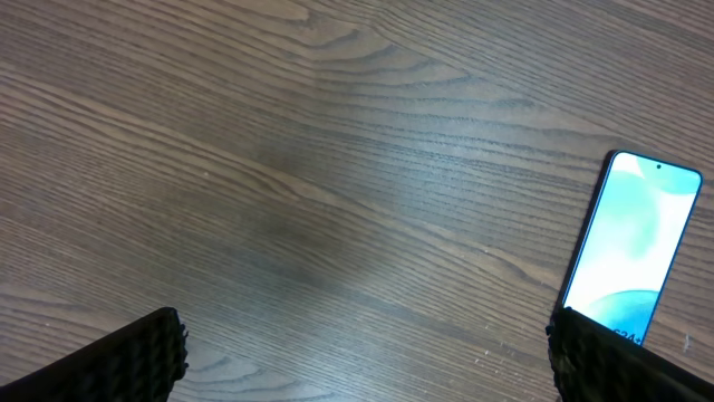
The along-axis distance from the fingertips to the phone located at (648, 188) works out to nineteen centimetres.
